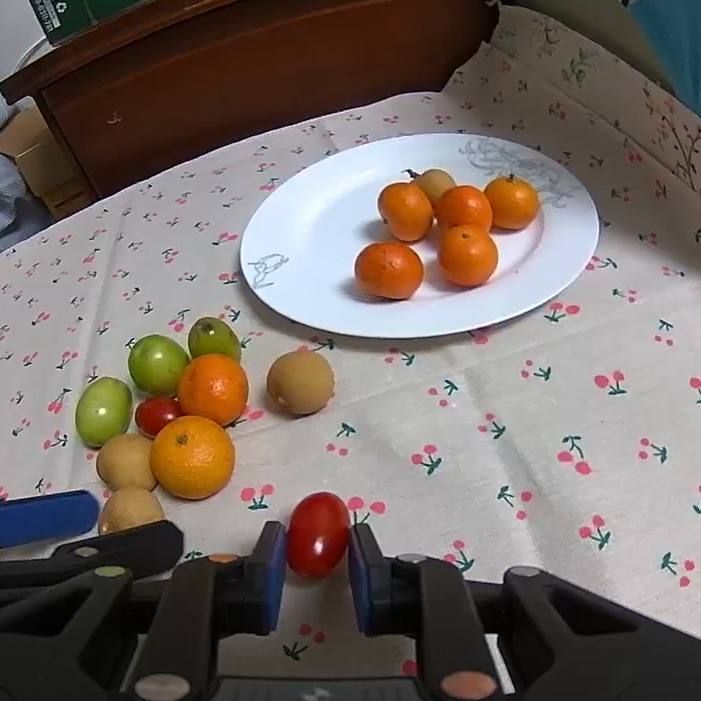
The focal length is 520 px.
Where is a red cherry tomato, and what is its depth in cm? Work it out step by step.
Position in the image: (319, 521)
Edges: (314, 578), (321, 492)
Size in pixels = sqrt((321 - 314)**2 + (578 - 492)**2) = 86 px
Physical size ~ 2.6 cm
Distance from the camera = focal length * physical size / size in pixels = 520 * 2.6 / 86 = 15.7 cm
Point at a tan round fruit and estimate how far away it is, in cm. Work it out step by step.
Position in the image: (300, 379)
Edges: (266, 382), (334, 382)
Size in pixels = 334 - 266 = 68 px
Physical size ~ 2.9 cm
Distance from the camera = focal length * physical size / size in pixels = 520 * 2.9 / 68 = 22.2 cm
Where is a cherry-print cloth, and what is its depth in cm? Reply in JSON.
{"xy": [669, 439], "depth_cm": 16.5}
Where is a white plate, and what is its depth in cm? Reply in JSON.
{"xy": [300, 247], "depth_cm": 29.1}
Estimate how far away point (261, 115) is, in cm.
43.5
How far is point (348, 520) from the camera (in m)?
0.155
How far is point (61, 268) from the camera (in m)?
0.385
